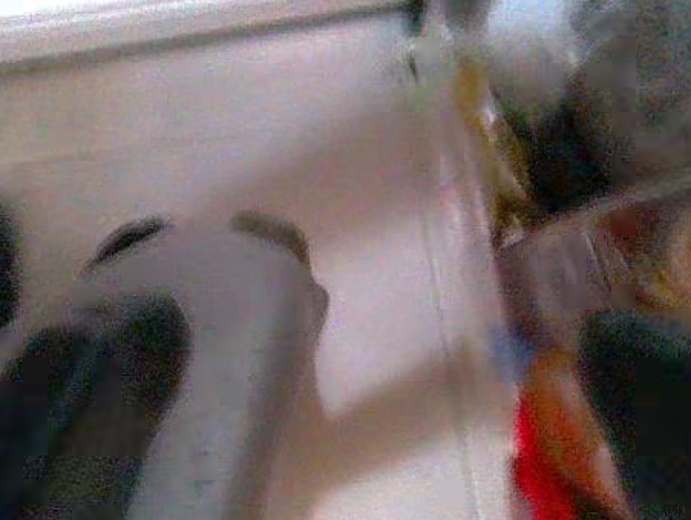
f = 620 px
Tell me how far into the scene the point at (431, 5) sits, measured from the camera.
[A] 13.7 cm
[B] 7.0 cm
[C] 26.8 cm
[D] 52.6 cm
D
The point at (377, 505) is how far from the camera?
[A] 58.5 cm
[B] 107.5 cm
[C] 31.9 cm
A
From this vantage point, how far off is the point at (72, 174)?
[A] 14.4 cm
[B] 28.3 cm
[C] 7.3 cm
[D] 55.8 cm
D
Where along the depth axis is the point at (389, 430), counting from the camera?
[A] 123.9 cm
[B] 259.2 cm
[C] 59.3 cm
C
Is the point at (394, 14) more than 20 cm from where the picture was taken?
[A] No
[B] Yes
B
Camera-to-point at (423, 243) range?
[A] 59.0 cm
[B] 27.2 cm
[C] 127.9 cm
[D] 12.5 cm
A
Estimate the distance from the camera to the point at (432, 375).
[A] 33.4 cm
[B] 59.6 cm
B
